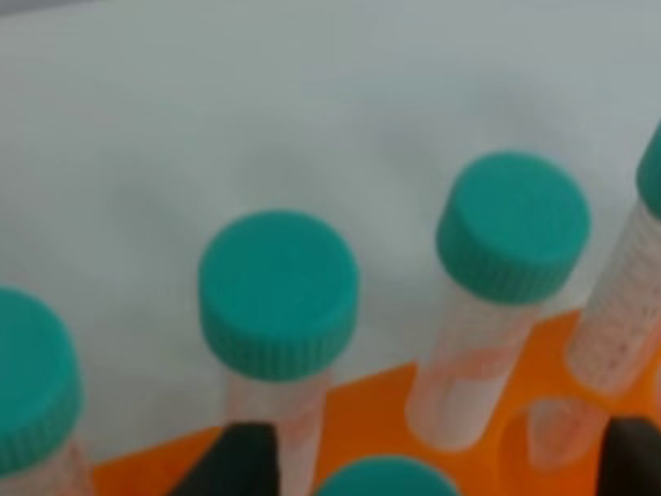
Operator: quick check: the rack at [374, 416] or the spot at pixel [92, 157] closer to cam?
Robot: the rack at [374, 416]
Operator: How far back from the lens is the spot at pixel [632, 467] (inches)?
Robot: 4.1 in
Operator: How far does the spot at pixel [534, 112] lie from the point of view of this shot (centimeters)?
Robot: 31.5 cm
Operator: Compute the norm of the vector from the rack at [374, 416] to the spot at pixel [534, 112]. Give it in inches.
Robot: 6.5 in
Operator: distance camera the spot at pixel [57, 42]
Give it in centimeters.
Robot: 31.1 cm
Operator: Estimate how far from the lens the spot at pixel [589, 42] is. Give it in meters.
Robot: 0.338 m
